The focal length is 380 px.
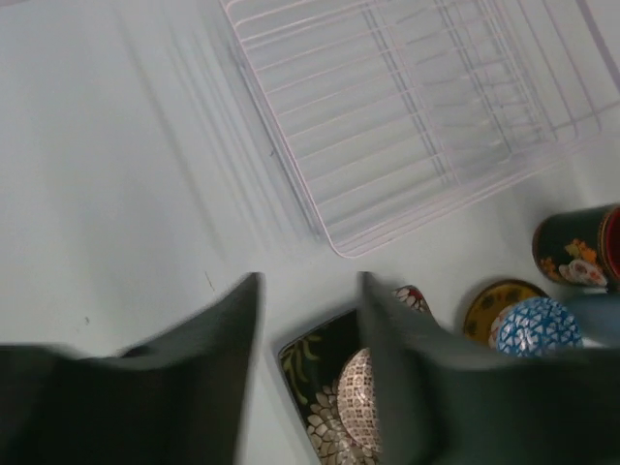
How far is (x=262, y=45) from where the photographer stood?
0.481 m

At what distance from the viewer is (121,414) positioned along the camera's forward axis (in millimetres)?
53

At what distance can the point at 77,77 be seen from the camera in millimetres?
436

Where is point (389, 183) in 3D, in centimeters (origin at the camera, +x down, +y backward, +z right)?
(-6.0, -49.3, 9.6)

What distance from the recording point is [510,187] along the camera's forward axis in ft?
1.718

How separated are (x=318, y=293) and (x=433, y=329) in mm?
378

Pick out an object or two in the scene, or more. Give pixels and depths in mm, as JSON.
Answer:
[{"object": "rack", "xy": [417, 108], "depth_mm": 511}, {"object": "black plate", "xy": [312, 383], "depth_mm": 437}]

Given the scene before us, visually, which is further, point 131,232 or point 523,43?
point 523,43

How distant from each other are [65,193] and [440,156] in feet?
1.516

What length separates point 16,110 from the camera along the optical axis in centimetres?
42.1

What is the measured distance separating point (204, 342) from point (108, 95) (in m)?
0.458

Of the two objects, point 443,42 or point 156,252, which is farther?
point 443,42

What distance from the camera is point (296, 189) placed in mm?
470

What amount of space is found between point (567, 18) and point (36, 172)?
0.749m

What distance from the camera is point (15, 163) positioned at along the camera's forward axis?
1.362ft

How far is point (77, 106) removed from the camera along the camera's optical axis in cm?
43.3

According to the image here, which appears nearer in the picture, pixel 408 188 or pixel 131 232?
pixel 131 232

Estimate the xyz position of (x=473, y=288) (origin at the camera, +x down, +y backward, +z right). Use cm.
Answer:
(7.8, -49.8, 20.8)
